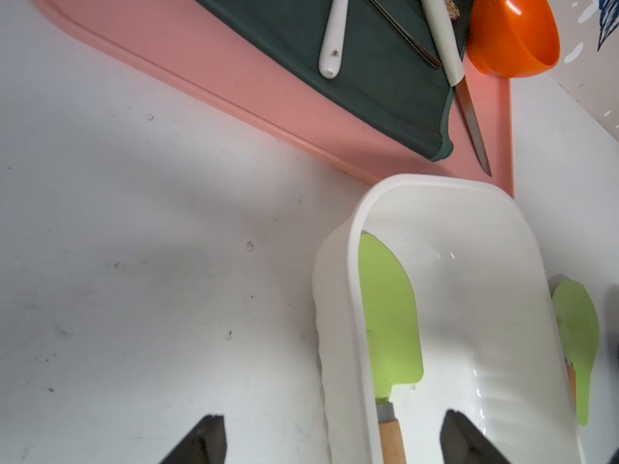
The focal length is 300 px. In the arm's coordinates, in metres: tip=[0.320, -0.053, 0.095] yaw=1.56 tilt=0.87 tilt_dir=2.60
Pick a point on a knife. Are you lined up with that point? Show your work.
Knife: at (439, 21)
Going straight down, the gripper lands at: (257, 388)
Gap right in the picture ≈ 0.149 m
Gap up in the picture ≈ 0.297 m
Picture right, in the arm's axes = (cos(yaw), sin(yaw)) = (cos(1.56), sin(1.56)) = (0.011, 1.000)
Picture up, in the arm's axes = (-sin(yaw), cos(yaw)) = (-1.000, 0.011)
Move = gap right * picture right + gap up * picture up = 0.149 * (0.011, 1.000) + 0.297 * (-1.000, 0.011) = (-0.295, 0.152) m
Goal = tip + move = (0.320, -0.053) + (-0.295, 0.152) = (0.025, 0.099) m
Length of the move = sqrt((-0.295)^2 + 0.152^2) = 0.332 m
Lined up (within 0.02 m)? 0.332 >= 0.02, so no
